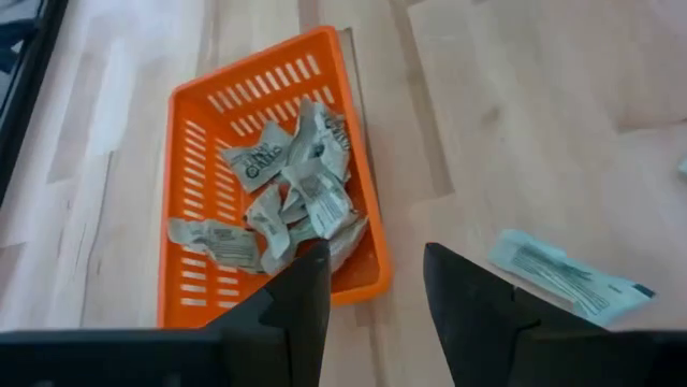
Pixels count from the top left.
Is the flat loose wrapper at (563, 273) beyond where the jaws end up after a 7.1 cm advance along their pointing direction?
No
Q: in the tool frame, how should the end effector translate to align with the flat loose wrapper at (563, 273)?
9.1 cm to the right / 3.2 cm down
